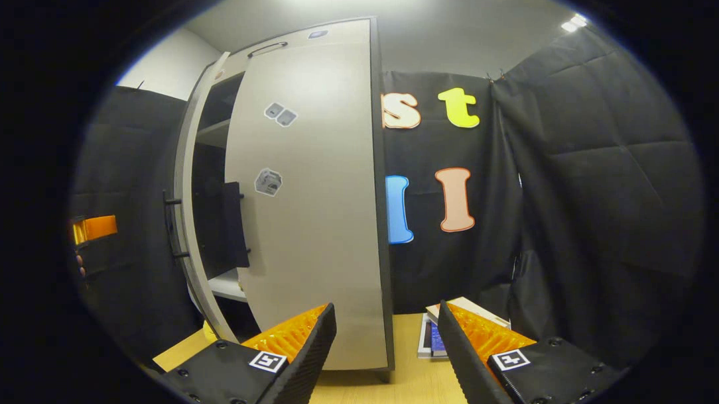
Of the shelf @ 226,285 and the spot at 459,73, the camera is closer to the shelf @ 226,285.
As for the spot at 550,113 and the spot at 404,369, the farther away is the spot at 550,113.
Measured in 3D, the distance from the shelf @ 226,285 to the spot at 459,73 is 1433 mm.
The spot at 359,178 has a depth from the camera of 301 mm.
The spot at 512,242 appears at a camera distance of 734 mm.
